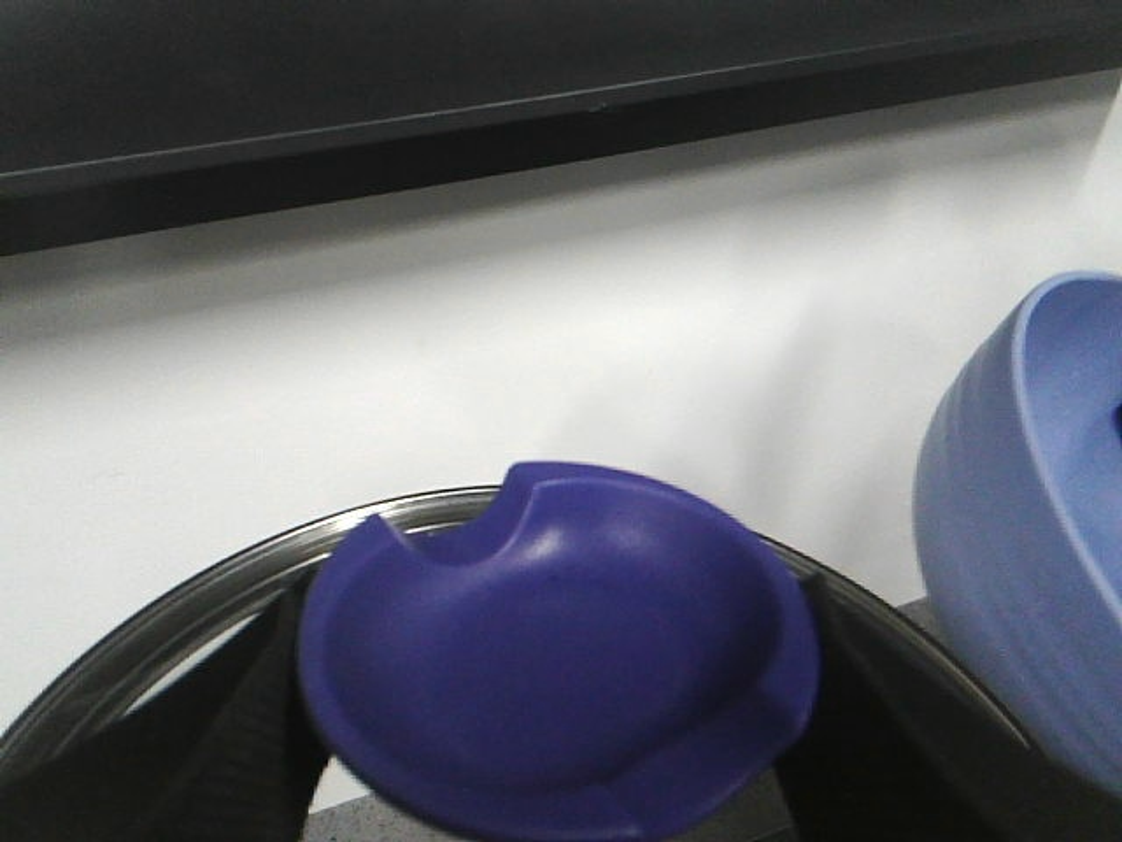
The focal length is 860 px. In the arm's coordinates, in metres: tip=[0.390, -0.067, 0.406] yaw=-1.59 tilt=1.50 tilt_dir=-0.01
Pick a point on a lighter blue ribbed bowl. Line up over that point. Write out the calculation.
Lighter blue ribbed bowl: at (1019, 478)
Spot straight below the gripper: (558, 632)
Gap right in the picture ~ 0.092 m
Gap up in the picture ~ 0.061 m
Picture right, in the arm's axes = (cos(yaw), sin(yaw)) = (cos(-1.59), sin(-1.59)) = (-0.019, -1.000)
Picture up, in the arm's axes = (-sin(yaw), cos(yaw)) = (1.000, -0.019)
Move = gap right * picture right + gap up * picture up = 0.092 * (-0.019, -1.000) + 0.061 * (1.000, -0.019) = (0.059, -0.093) m
New position = tip + move = (0.390, -0.067) + (0.059, -0.093) = (0.449, -0.160) m
Length of the move = sqrt(0.059**2 + (-0.093)**2) = 0.110 m
Lined up already (within 0.02 m)? 0.110 >= 0.02, so no
